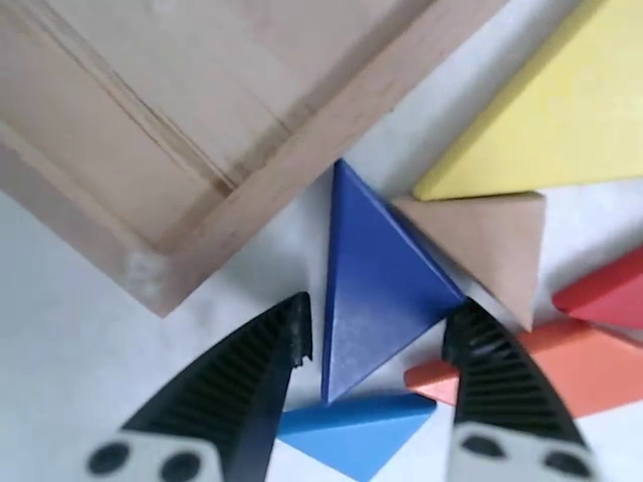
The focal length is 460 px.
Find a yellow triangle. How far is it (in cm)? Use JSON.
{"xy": [564, 126], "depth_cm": 10.5}
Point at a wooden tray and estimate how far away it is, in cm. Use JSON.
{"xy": [166, 123], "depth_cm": 11.0}
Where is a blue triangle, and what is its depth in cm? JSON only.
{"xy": [389, 291], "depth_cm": 12.1}
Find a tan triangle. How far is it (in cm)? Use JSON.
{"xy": [492, 235], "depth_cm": 11.3}
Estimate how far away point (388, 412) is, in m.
0.135
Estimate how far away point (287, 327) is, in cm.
11.3
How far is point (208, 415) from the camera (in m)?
0.086
